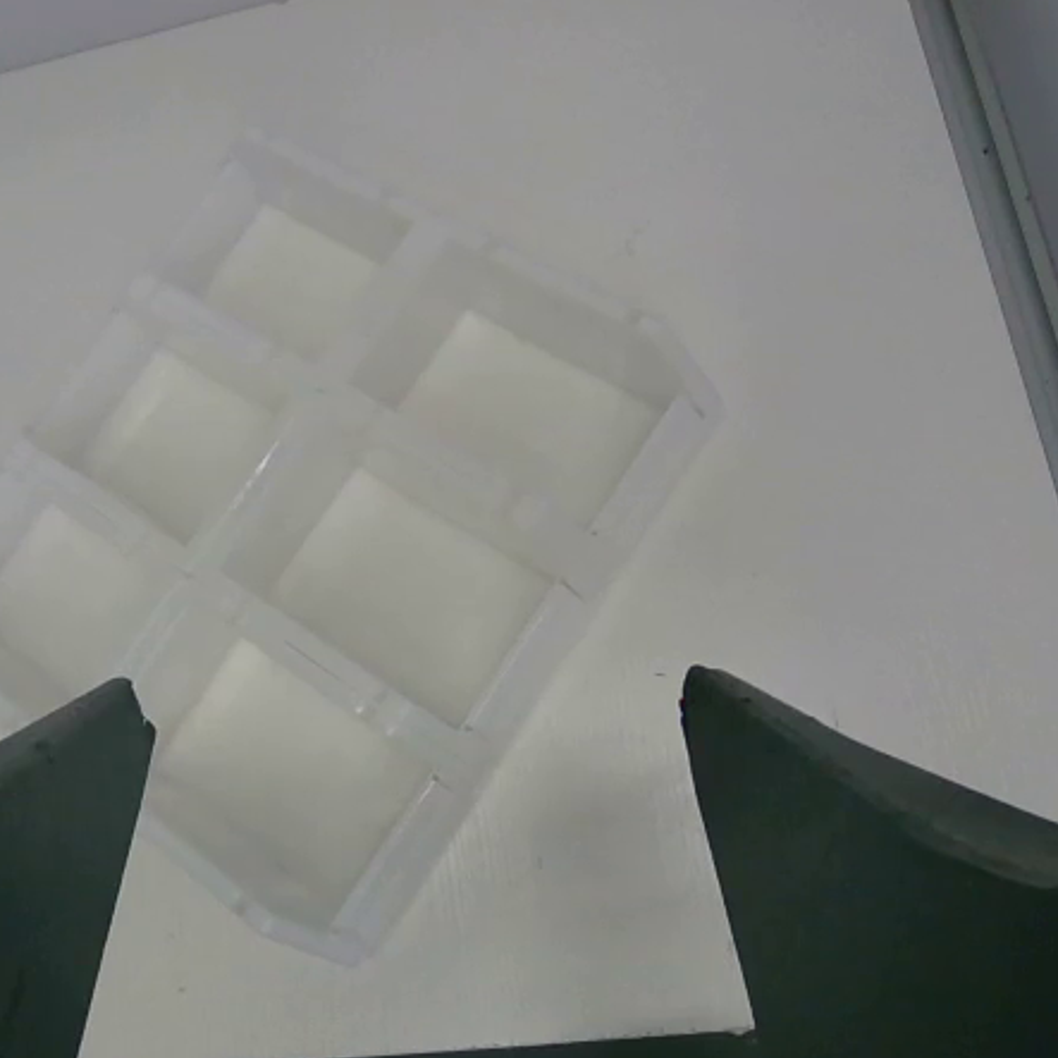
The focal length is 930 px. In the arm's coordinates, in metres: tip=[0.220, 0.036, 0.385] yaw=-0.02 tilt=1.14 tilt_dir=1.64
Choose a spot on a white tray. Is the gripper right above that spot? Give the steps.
White tray: pixel (347, 474)
Spot straight below the gripper: (546, 774)
Offset right in the image ≈ -0.112 m
Offset up in the image ≈ 0.178 m
Image right, in the arm's axes = (cos(yaw), sin(yaw)) = (cos(-0.02), sin(-0.02)) = (1.000, -0.020)
Image up, in the arm's axes = (-sin(yaw), cos(yaw)) = (0.020, 1.000)
Move = offset right × image right + offset up × image up = -0.112 × (1.000, -0.020) + 0.178 × (0.020, 1.000) = (-0.108, 0.180) m
New position = tip + move = (0.220, 0.036) + (-0.108, 0.180) = (0.112, 0.216) m
Distance to move = √((-0.108)² + 0.180²) = 0.210 m
Lined up (within 0.02 m)? 0.210 ≥ 0.02, so no
